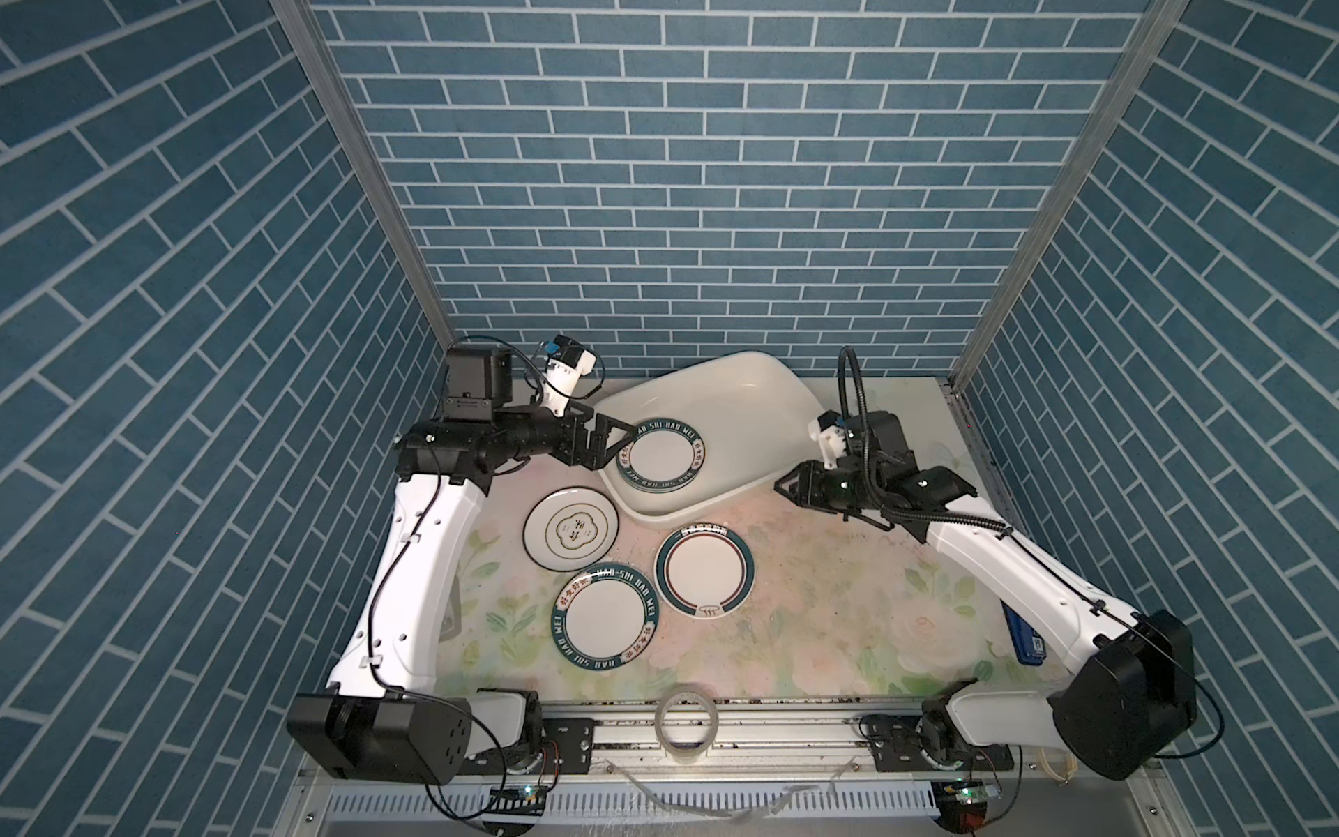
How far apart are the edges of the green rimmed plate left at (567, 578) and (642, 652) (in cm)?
18.0
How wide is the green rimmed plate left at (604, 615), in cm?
17.5
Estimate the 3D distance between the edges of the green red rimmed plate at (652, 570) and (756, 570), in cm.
18.6
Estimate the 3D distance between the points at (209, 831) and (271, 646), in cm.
19.8
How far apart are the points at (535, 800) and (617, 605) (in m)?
0.287
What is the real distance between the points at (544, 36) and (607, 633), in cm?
91.6
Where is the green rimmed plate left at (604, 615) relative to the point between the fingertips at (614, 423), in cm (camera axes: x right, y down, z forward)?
-4.2, 32.3, 16.2
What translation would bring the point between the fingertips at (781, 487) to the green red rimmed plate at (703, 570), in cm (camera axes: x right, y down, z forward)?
-12.2, 16.3, 11.3
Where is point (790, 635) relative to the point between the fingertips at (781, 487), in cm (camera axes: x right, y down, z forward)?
2.4, 25.6, 5.1
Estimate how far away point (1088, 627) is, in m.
0.434
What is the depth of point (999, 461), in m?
1.133
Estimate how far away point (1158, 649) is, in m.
0.418
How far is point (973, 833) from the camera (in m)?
0.690
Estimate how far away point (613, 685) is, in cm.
81.1
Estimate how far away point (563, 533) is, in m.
0.974
